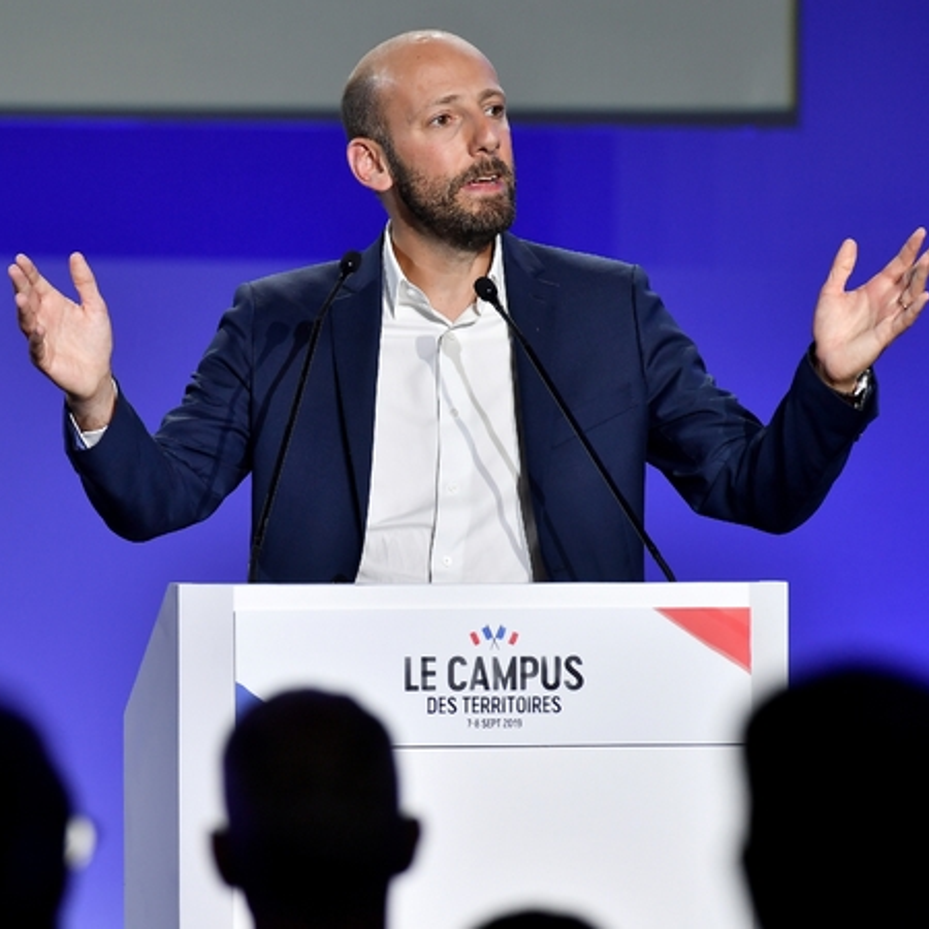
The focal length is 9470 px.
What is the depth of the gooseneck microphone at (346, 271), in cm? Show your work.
Edges: (354, 251), (247, 579)
Actual span parallel to the image plane ≈ 35.2 cm
Span in pixels = √((354 − 247)² + (579 − 251)²) = 345 px
Depth = focal length × actual span / span in pixels = 9470 × 35.2 / 345 = 966.2 cm
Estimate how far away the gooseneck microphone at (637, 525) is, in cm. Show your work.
Edges: (478, 278), (666, 579)
Actual span parallel to the image plane ≈ 36.5 cm
Span in pixels = √((666 − 478)² + (579 − 278)²) = 355 px
Depth = focal length × actual span / span in pixels = 9470 × 36.5 / 355 = 973.7 cm
